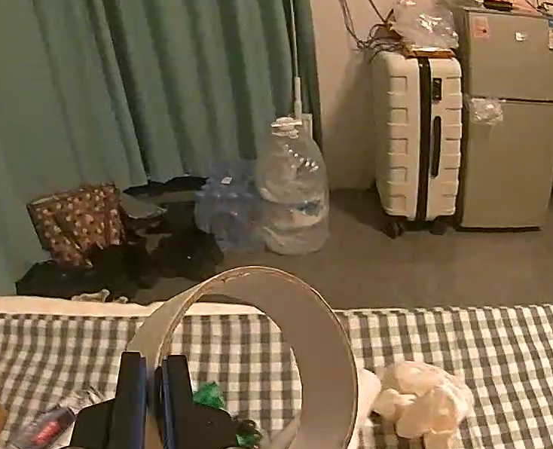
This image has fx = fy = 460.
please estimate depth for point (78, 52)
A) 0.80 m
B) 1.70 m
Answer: B
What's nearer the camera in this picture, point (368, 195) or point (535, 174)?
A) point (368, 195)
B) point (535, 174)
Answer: B
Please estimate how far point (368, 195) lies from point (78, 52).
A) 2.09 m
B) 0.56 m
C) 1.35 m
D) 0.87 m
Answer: C
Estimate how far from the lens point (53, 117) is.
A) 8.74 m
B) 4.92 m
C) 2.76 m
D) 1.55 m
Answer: D
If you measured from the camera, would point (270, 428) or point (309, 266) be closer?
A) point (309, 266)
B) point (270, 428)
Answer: B
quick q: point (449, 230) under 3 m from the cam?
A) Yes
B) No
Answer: A
